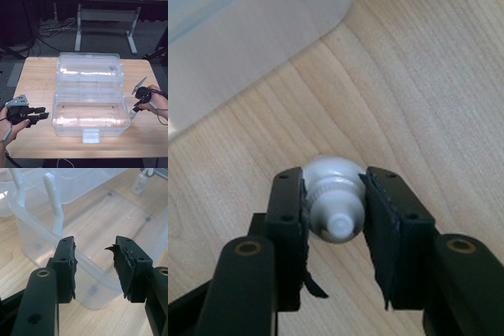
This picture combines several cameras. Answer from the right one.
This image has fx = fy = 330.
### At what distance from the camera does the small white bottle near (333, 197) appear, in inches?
3.7 in from the camera.

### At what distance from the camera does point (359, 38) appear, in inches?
6.2 in from the camera.

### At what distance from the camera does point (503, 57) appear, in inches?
6.5 in from the camera.

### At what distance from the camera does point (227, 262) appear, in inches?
2.5 in from the camera.

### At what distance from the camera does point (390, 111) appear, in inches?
6.4 in from the camera.

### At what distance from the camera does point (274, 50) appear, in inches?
6.1 in from the camera.

